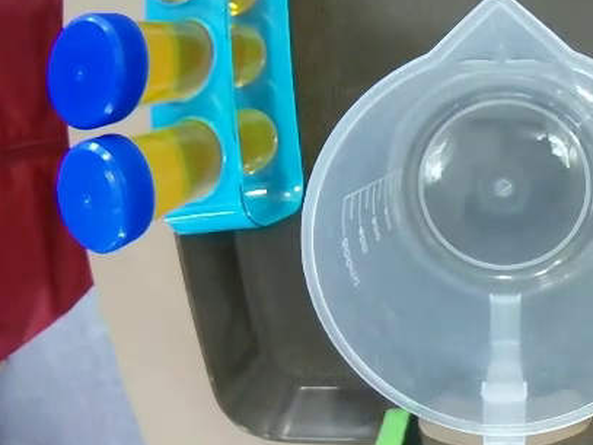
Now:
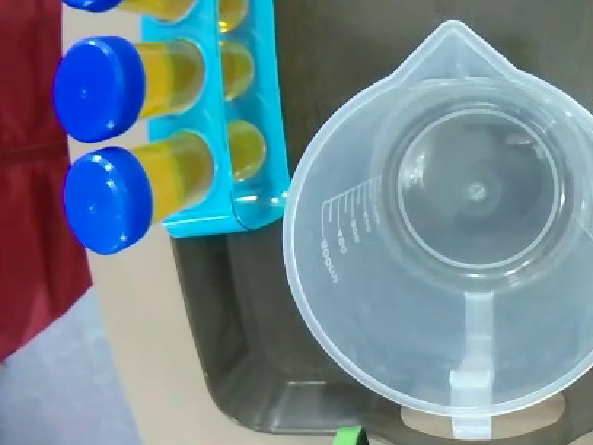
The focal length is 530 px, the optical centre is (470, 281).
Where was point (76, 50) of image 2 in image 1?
[73, 27]
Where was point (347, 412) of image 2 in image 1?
[361, 419]
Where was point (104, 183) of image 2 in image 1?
[101, 173]
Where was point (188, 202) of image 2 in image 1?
[194, 195]
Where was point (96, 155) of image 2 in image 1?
[93, 143]
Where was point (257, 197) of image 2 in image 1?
[267, 191]
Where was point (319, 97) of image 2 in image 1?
[336, 85]
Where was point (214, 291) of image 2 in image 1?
[222, 291]
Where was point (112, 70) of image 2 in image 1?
[112, 50]
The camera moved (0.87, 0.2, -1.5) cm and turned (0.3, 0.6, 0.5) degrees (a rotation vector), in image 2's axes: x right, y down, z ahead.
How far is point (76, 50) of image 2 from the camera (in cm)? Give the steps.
Match in image 1: (73, 27)
Lens distortion: too large to triangulate
Depth by eye ≈ 12.0 cm
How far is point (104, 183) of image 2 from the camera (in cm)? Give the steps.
Match in image 1: (101, 173)
Lens distortion: too large to triangulate
Depth by eye ≈ 13.2 cm
